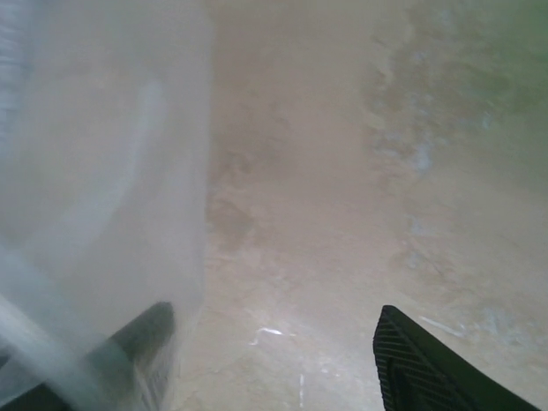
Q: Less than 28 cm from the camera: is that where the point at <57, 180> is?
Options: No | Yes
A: No
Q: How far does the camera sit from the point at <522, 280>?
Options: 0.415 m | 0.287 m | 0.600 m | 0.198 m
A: 0.198 m
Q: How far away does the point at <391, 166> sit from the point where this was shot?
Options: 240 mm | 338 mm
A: 240 mm
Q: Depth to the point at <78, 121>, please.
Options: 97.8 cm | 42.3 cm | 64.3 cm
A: 42.3 cm
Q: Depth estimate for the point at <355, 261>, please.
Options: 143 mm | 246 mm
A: 246 mm
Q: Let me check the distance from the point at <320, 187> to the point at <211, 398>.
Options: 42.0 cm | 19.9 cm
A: 19.9 cm
